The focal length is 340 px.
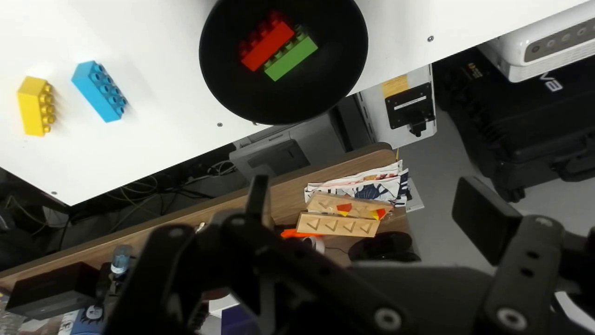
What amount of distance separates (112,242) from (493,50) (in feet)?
3.90

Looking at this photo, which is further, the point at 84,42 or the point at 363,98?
the point at 363,98

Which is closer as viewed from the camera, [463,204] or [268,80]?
[463,204]

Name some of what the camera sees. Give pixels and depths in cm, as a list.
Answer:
- yellow block (32,107): 38.1 cm
- blue block (99,93): 38.1 cm
- green block (292,58): 38.0 cm
- red block (267,47): 36.4 cm

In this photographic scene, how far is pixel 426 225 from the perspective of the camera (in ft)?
4.45

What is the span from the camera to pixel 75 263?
848mm

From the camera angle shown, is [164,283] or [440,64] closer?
[164,283]

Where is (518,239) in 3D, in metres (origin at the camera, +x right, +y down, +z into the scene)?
(0.062, 0.020, 0.097)

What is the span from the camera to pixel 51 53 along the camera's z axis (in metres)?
0.37

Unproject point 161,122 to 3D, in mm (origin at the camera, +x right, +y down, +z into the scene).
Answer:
(-187, -64, 465)

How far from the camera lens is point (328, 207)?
80.7cm

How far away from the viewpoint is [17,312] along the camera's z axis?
845 mm

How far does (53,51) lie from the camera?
1.210 ft

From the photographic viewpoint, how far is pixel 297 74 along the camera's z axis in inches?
16.48

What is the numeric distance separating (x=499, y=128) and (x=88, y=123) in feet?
3.61

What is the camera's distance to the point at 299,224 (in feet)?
2.70

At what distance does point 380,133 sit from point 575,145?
22.45 inches

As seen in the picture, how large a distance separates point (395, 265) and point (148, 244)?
7.2 centimetres
